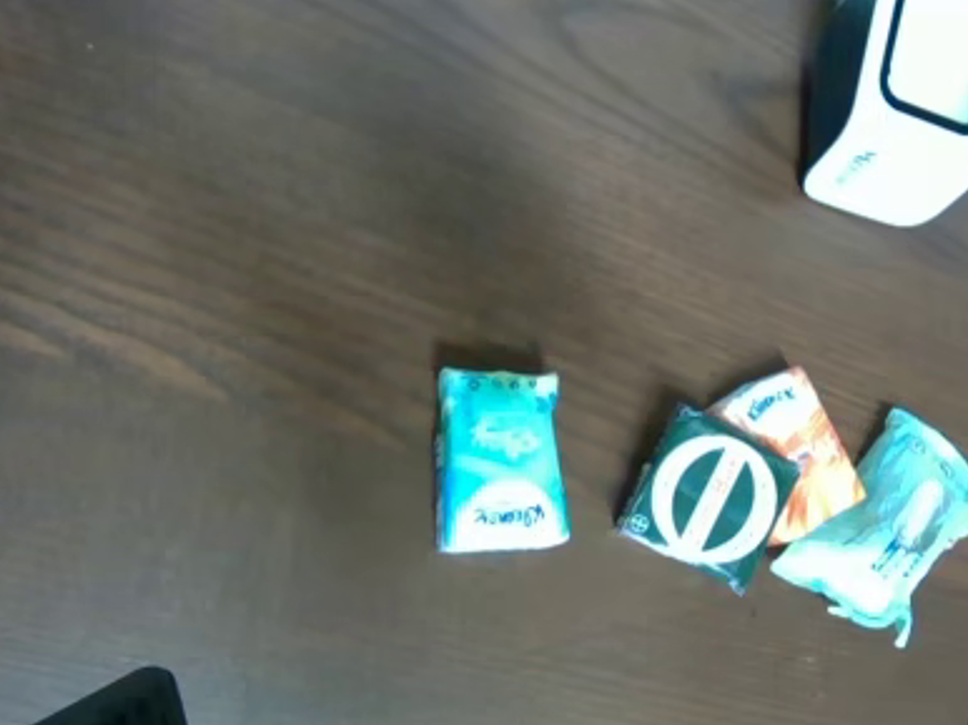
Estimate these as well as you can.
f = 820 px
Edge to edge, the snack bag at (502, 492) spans 4.9 centimeters.
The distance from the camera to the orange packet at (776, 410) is 38.9 centimeters.
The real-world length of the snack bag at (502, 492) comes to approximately 7.2 centimeters.
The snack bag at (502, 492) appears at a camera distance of 33.0 centimeters.
